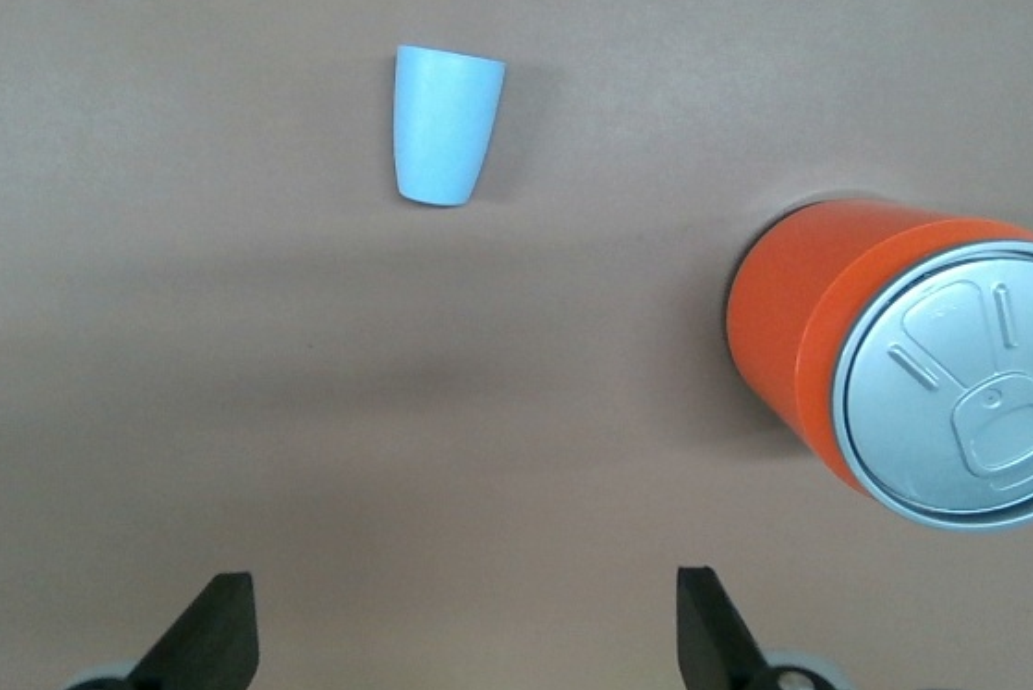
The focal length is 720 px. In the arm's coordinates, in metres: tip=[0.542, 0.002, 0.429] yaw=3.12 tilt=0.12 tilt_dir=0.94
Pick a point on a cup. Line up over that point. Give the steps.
Cup: pixel (446, 89)
Going straight down, the gripper lands at: (532, 278)
Offset right in the picture ≈ -0.057 m
Offset up in the picture ≈ 0.144 m
Picture right, in the arm's axes = (cos(yaw), sin(yaw)) = (cos(3.12), sin(3.12)) = (-1.000, 0.022)
Picture up, in the arm's axes = (-sin(yaw), cos(yaw)) = (-0.022, -1.000)
Move = offset right · picture right + offset up · picture up = -0.057 · (-1.000, 0.022) + 0.144 · (-0.022, -1.000) = (0.054, -0.145) m
Goal = tip + move = (0.542, 0.002) + (0.054, -0.145) = (0.596, -0.143) m
Distance to move = √(0.054² + (-0.145)²) = 0.155 m
Lined up before the move (within 0.02 m)? 0.155 ≥ 0.02, so no
